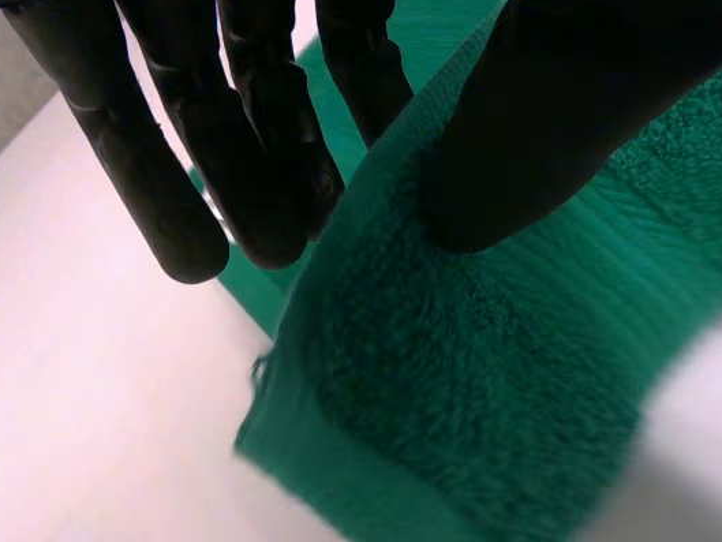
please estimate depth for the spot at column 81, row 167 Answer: 502mm
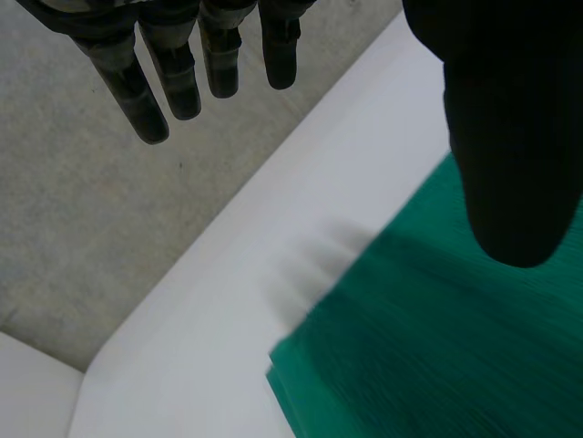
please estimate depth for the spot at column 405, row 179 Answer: 314mm
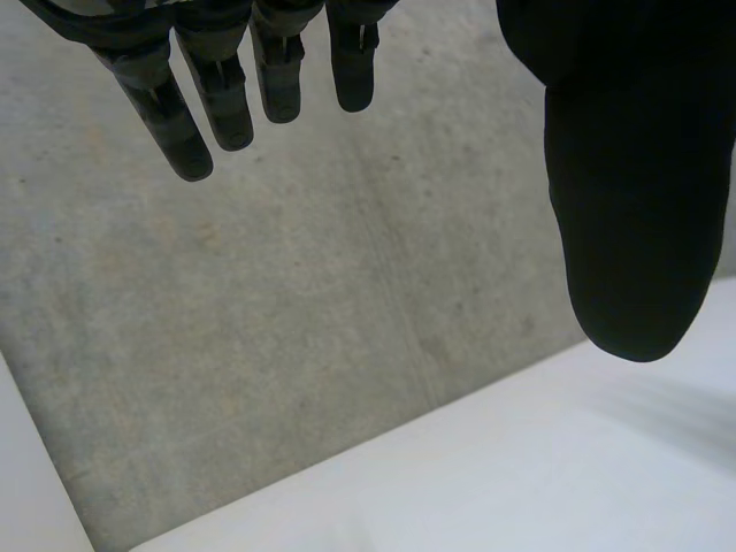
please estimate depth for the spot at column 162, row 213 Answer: 671mm
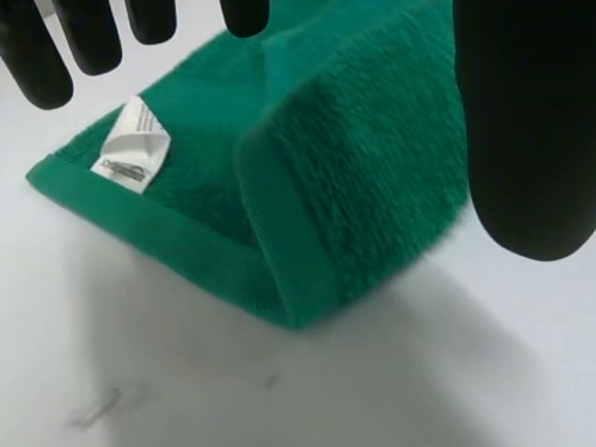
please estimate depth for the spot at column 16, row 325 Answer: 242mm
